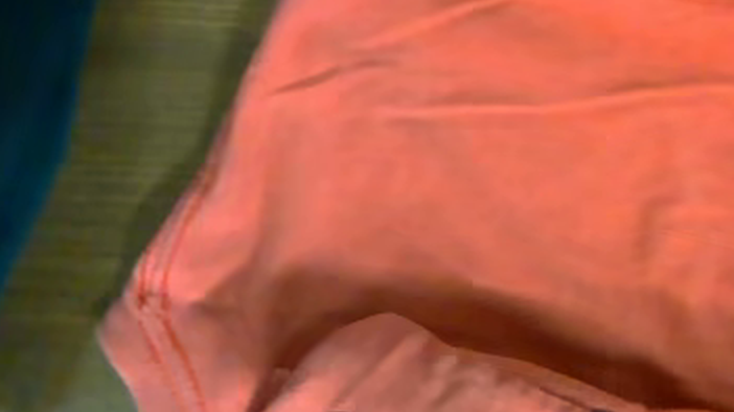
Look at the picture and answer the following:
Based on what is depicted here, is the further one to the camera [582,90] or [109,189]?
[109,189]

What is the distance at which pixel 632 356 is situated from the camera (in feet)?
0.699

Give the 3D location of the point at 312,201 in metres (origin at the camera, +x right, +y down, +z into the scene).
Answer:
(-0.017, -0.001, 0.228)

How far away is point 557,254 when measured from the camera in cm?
21.8

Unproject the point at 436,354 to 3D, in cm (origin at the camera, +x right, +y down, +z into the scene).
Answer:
(2.1, 4.4, 20.0)

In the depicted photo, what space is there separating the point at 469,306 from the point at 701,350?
78 millimetres

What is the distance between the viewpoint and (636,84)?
216 millimetres

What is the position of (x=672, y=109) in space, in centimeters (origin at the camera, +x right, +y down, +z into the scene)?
(10.2, -3.2, 21.4)

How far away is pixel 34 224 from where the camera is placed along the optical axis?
0.239 m

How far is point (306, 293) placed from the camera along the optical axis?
227 mm

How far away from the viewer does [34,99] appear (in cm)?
22.2

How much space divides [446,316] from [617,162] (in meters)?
0.077

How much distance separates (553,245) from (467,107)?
54 mm

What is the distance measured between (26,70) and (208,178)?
60 millimetres

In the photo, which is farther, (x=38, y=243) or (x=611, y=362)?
(x=38, y=243)

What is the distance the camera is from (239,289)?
229 millimetres

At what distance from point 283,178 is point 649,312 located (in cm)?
12.8

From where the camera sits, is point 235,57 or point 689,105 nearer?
point 689,105

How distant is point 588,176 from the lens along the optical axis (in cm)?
21.7

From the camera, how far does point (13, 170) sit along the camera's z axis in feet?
0.726

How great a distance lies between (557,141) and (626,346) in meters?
0.072
